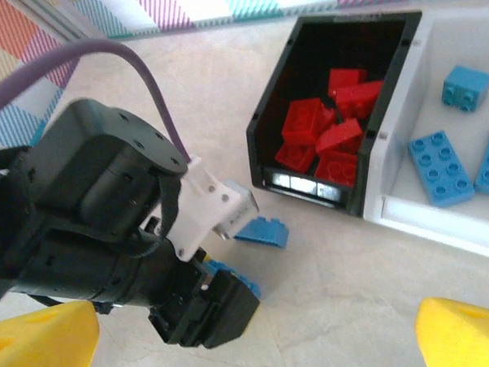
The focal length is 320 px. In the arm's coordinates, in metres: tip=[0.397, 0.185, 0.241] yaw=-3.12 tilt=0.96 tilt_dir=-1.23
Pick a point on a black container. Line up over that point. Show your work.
Black container: at (370, 42)
Spot straight below the gripper: (358, 332)
Error right in the image ≈ 0.058 m
Error up in the image ≈ 0.261 m
Image right, in the arm's axes = (cos(yaw), sin(yaw)) = (cos(-3.12), sin(-3.12)) = (-1.000, -0.022)
Image up, in the arm's axes = (-sin(yaw), cos(yaw)) = (0.022, -1.000)
Move = error right × image right + error up × image up = 0.058 × (-1.000, -0.022) + 0.261 × (0.022, -1.000) = (-0.052, -0.262) m
Target = tip + move = (0.397, 0.185) + (-0.052, -0.262) = (0.345, -0.077) m
Distance to move = √((-0.052)² + (-0.262)²) = 0.267 m
Lined up before moving (within 0.02 m)? 0.267 ≥ 0.02, so no
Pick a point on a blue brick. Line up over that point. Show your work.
Blue brick: at (446, 183)
Spot straight below the gripper: (358, 332)
Error right in the image ≈ 0.093 m
Error up in the image ≈ 0.116 m
Image right, in the arm's axes = (cos(yaw), sin(yaw)) = (cos(-3.12), sin(-3.12)) = (-1.000, -0.022)
Image up, in the arm's axes = (-sin(yaw), cos(yaw)) = (0.022, -1.000)
Move = error right × image right + error up × image up = 0.093 × (-1.000, -0.022) + 0.116 × (0.022, -1.000) = (-0.090, -0.118) m
Target = tip + move = (0.397, 0.185) + (-0.090, -0.118) = (0.307, 0.067) m
Distance to move = √((-0.090)² + (-0.118)²) = 0.148 m
Lined up before moving (within 0.02 m)? 0.148 ≥ 0.02, so no
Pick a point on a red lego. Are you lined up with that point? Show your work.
Red lego: at (356, 101)
Spot straight below the gripper: (358, 332)
Error right in the image ≈ 0.034 m
Error up in the image ≈ 0.214 m
Image right, in the arm's axes = (cos(yaw), sin(yaw)) = (cos(-3.12), sin(-3.12)) = (-1.000, -0.022)
Image up, in the arm's axes = (-sin(yaw), cos(yaw)) = (0.022, -1.000)
Move = error right × image right + error up × image up = 0.034 × (-1.000, -0.022) + 0.214 × (0.022, -1.000) = (-0.029, -0.215) m
Target = tip + move = (0.397, 0.185) + (-0.029, -0.215) = (0.368, -0.030) m
Distance to move = √((-0.029)² + (-0.215)²) = 0.217 m
Lined up (within 0.02 m)? 0.217 ≥ 0.02, so no
